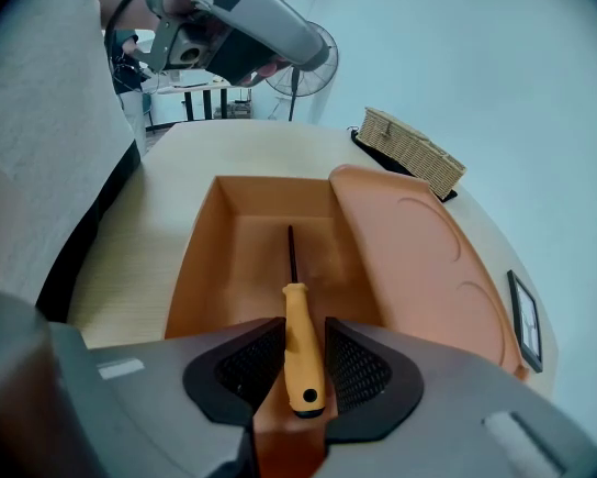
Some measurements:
depth at the spot at [202, 109] (m): 1.979
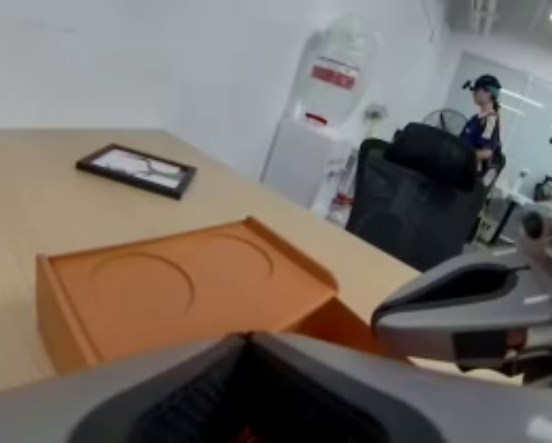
depth at the spot at [397, 30] (m): 2.006
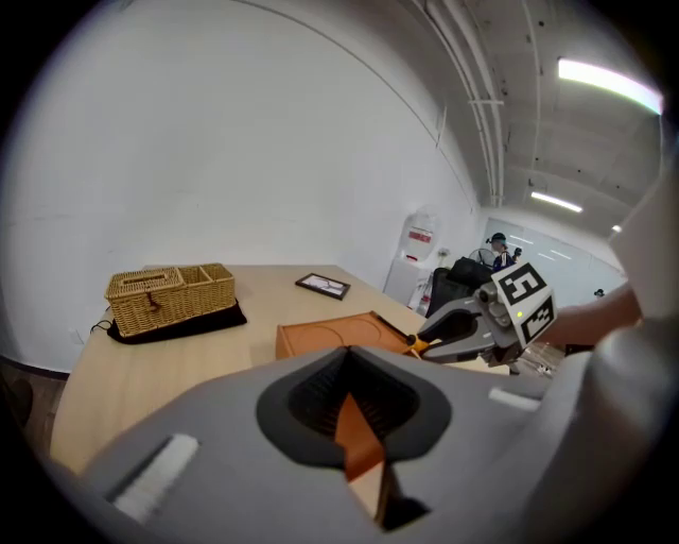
depth at the spot at [309, 236] (m): 0.854
